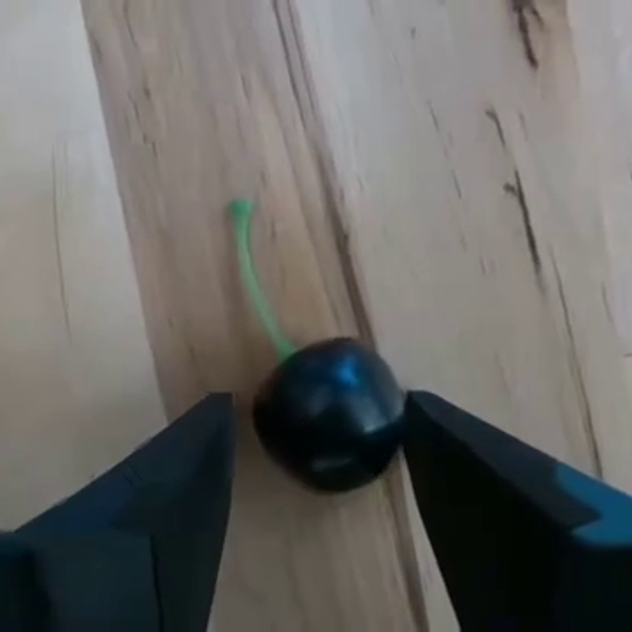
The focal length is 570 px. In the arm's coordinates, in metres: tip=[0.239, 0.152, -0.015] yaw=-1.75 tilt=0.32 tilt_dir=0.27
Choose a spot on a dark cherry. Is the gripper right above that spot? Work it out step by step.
Dark cherry: pixel (329, 422)
Going straight down, the gripper lands at: (327, 416)
Gap right in the image ≈ 0.000 m
Gap up in the image ≈ 0.003 m
Image right, in the arm's axes = (cos(yaw), sin(yaw)) = (cos(-1.75), sin(-1.75)) = (-0.178, -0.984)
Image up, in the arm's axes = (-sin(yaw), cos(yaw)) = (0.984, -0.178)
Move = gap right × image right + gap up × image up = 0.000 × (-0.178, -0.984) + 0.003 × (0.984, -0.178) = (0.003, -0.001) m
New position = tip + move = (0.239, 0.152) + (0.003, -0.001) = (0.242, 0.151) m
Length of the move = √(0.003² + (-0.001)²) = 0.003 m
Lined up (within 0.02 m)? 0.003 < 0.02, so yes
